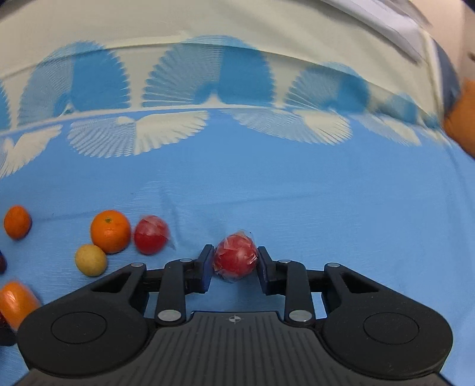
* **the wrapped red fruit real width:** 25 millimetres
